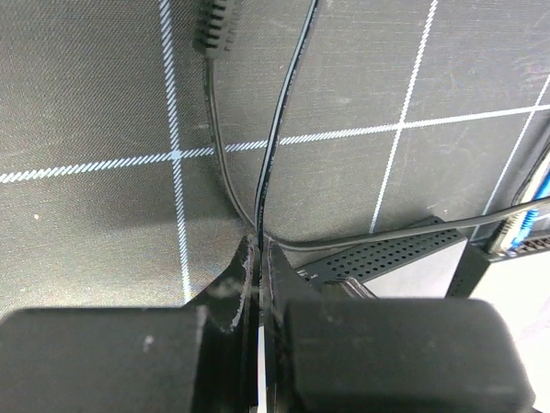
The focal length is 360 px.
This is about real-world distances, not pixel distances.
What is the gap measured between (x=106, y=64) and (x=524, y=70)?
0.208 metres

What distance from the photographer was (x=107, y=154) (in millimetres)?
119

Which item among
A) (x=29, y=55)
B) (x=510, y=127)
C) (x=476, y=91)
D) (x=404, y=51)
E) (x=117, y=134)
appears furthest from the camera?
(x=510, y=127)

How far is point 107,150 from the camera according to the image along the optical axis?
118 mm

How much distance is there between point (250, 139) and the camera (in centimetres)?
14.1

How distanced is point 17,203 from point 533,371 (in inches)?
32.43

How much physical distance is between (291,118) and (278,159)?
18 millimetres

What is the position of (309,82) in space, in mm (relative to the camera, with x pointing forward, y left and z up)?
(140, -13, 48)

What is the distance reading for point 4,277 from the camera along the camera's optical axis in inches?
4.91

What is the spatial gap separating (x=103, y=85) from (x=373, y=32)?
0.101 meters

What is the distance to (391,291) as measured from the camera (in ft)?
0.668

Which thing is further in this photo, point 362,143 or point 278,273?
point 362,143

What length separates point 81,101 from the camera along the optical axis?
0.107 m

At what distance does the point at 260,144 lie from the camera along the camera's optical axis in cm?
14.4

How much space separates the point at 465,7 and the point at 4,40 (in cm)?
17.0

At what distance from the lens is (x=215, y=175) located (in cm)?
14.2

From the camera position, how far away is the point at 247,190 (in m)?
0.153

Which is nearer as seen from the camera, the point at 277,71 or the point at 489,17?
the point at 277,71

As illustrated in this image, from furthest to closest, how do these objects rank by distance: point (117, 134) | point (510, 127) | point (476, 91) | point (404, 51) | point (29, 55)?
point (510, 127), point (476, 91), point (404, 51), point (117, 134), point (29, 55)

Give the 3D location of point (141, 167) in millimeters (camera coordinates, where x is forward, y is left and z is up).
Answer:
(127, 47, 14)

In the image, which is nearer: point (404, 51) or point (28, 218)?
point (28, 218)

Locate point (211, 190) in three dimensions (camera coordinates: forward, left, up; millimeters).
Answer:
(145, 25, 6)

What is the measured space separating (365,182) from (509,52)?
0.097 meters
